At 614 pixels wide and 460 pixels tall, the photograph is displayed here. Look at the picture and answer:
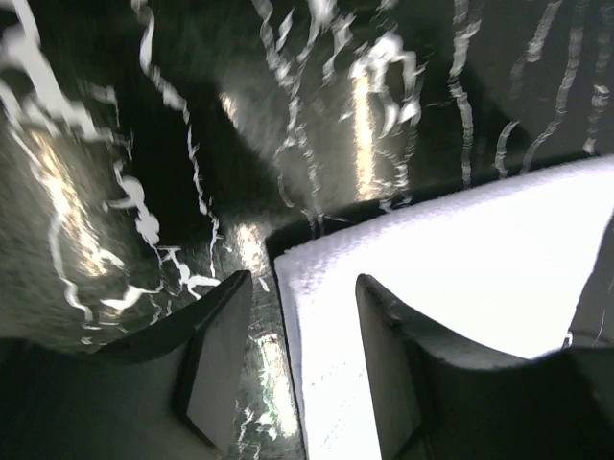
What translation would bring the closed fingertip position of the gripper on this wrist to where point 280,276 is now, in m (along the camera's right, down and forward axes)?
(-0.012, 0.002, 0.033)

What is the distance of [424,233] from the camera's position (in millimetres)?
205

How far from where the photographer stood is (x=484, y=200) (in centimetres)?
21.3

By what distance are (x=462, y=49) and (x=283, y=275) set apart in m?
0.14

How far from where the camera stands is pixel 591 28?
199 millimetres

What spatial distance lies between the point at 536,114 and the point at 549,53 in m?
0.03

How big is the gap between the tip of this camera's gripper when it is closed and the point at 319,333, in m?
0.06

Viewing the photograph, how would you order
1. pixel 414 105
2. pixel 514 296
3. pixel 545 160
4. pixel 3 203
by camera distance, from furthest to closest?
pixel 514 296
pixel 545 160
pixel 414 105
pixel 3 203

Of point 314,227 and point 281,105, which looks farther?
point 314,227

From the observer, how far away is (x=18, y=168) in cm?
12.7

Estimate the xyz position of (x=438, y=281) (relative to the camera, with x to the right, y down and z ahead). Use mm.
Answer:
(79, 29, 225)

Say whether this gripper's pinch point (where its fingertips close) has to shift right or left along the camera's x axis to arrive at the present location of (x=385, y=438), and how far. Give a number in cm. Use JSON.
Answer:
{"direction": "right", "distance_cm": 2.1}

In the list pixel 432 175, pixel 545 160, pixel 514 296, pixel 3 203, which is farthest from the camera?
pixel 514 296

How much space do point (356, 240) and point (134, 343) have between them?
131mm

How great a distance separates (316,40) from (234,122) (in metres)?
0.05

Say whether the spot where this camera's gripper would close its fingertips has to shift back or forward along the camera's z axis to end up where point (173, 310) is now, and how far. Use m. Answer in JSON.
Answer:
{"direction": "forward", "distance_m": 0.022}

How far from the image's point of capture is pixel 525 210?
230 millimetres

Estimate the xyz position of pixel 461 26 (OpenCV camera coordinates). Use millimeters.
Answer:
(70, -95, 170)

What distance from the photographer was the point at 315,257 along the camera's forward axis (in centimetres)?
18.4

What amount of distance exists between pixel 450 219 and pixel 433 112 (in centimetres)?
6.1

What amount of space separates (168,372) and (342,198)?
0.436ft

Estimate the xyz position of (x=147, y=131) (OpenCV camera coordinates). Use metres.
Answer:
(-0.060, -0.038, 0.138)

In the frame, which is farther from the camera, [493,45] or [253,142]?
[493,45]

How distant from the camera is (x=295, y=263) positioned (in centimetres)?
18.1

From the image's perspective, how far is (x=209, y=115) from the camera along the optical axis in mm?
144

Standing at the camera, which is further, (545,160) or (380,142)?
(545,160)

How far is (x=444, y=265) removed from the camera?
0.727 ft
